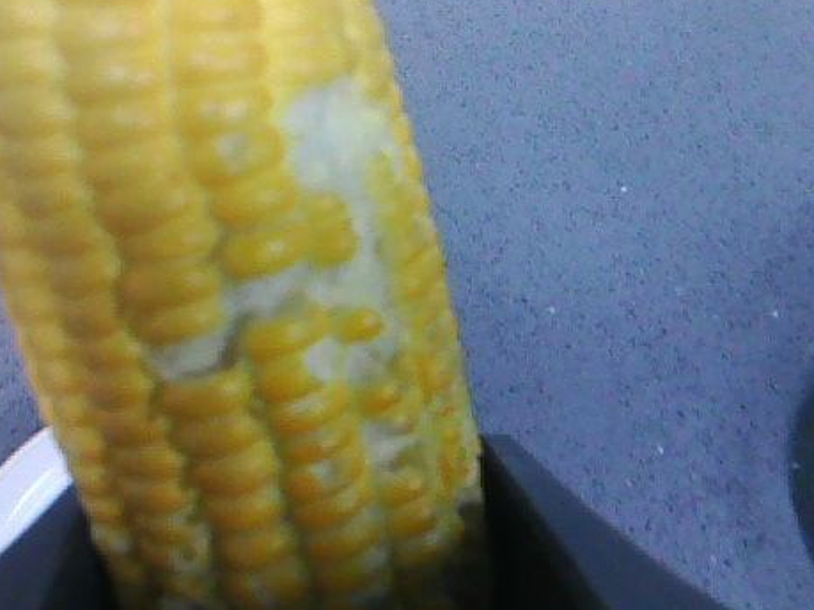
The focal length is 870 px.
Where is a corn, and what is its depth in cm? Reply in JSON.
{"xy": [183, 130], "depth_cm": 7.4}
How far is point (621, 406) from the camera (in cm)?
41.6
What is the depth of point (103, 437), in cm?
8.4
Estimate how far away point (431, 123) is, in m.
0.516
